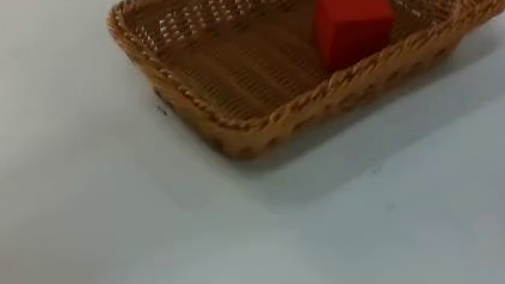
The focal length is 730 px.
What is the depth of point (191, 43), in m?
0.639
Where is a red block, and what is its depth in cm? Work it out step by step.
Position in the image: (352, 16)
Edges: (316, 28), (393, 20)
Apparent span = sqrt((393 - 316)^2 + (28 - 20)^2) = 77 px
Physical span ≈ 6.3 cm
Depth = focal length * physical span / apparent span = 730 * 6.3 / 77 = 59.7 cm
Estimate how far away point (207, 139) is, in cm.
58.6
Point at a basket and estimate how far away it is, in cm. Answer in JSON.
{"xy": [220, 38], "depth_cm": 64.9}
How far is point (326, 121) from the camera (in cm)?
59.3
